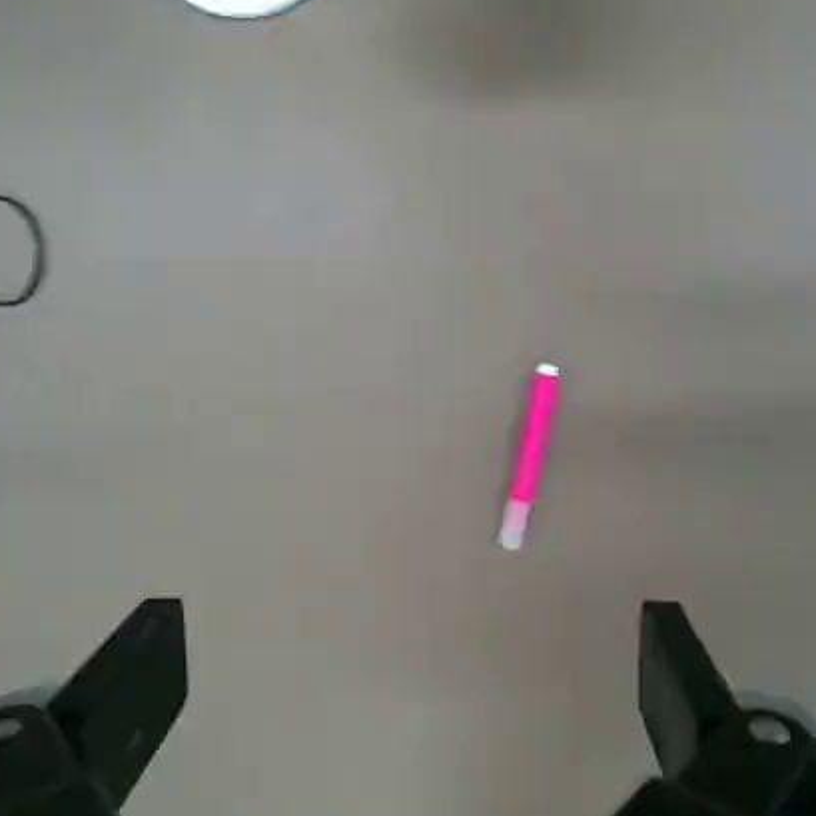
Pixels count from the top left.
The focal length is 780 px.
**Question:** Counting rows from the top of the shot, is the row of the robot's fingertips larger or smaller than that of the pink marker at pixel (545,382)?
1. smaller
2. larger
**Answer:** 2

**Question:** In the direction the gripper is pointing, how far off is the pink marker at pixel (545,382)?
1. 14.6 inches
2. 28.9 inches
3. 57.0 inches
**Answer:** 1

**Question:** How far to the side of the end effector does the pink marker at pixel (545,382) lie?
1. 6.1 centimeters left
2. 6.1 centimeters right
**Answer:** 2

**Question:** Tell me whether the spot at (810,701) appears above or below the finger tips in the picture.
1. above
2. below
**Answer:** 2

